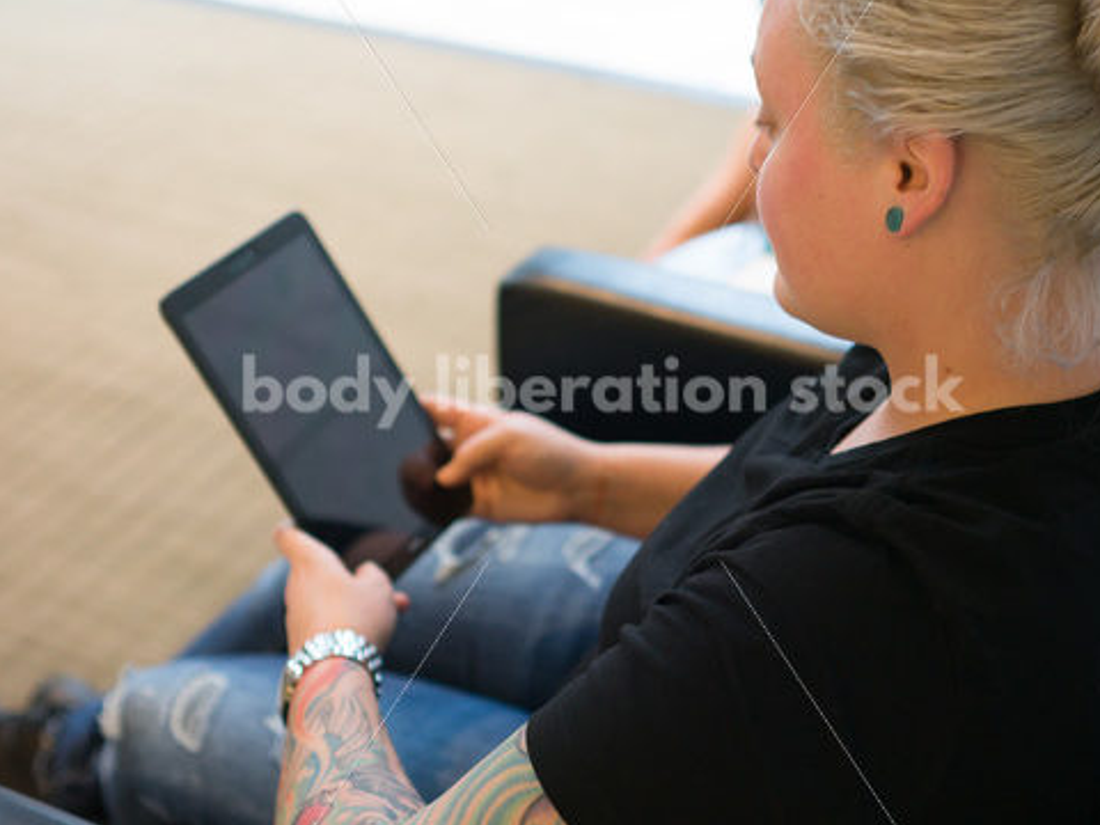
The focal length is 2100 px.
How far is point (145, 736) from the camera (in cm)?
134.2
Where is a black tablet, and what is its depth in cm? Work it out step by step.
Position in the image: (317, 397)
Edge pixels: (230, 255), (418, 553)
Size in pixels = sqrt((418 - 230)^2 + (553 - 255)^2) = 352 px
Actual size: about 23.4 cm
Depth = focal length * actual size / size in pixels = 2100 * 23.4 / 352 = 139.6 cm
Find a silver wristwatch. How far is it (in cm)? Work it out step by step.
Position in the image: (321, 651)
Edge pixels: (283, 679), (372, 642)
Size in pixels = sqrt((372 - 283)^2 + (679 - 642)^2) = 96 px
Actual size: about 5.7 cm
Depth = focal length * actual size / size in pixels = 2100 * 5.7 / 96 = 124.7 cm
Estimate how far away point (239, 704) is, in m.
1.332
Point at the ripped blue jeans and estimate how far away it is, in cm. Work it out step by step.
Position in the image: (429, 688)
Edge pixels: (104, 798), (635, 546)
Size in pixels = sqrt((635 - 104)^2 + (798 - 546)^2) = 588 px
Actual size: about 38.5 cm
Depth = focal length * actual size / size in pixels = 2100 * 38.5 / 588 = 137.5 cm
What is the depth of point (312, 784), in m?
1.143
